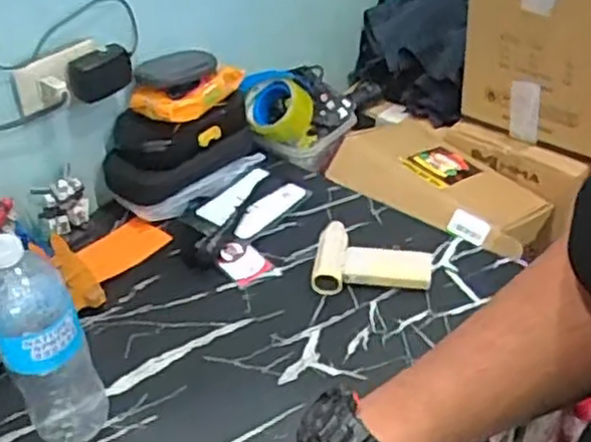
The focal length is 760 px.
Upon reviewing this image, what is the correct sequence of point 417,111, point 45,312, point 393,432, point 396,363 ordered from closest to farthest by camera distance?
point 393,432 → point 45,312 → point 396,363 → point 417,111

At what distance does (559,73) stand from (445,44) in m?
0.27

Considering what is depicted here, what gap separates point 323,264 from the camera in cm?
92.6

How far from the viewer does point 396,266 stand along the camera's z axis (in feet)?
3.10

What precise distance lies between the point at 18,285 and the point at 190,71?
0.47 metres

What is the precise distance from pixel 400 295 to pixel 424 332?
0.192ft

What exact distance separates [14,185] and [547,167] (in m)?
0.78

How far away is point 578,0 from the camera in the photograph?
1.02 metres

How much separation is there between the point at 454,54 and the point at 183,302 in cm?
67.0

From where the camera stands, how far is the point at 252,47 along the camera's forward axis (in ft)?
4.92

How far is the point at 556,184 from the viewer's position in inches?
46.02

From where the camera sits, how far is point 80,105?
1009mm

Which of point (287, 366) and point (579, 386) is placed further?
point (287, 366)

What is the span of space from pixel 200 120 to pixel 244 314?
0.949 ft

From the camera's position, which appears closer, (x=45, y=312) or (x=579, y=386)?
(x=579, y=386)

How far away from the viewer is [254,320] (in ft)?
2.98

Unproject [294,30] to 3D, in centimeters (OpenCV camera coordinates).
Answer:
(-0.2, -38.7, 154.6)

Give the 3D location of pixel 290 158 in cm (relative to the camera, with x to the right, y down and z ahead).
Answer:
(-0.7, -9.6, 115.6)

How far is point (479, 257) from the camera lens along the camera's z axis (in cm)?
96.9

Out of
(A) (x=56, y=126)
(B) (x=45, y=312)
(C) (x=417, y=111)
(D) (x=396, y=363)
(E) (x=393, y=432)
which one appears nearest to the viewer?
(E) (x=393, y=432)

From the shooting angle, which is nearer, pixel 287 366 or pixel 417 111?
pixel 287 366

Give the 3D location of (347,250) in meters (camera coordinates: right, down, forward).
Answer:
(0.064, 0.037, 0.948)

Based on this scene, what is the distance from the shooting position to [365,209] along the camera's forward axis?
1.06 metres
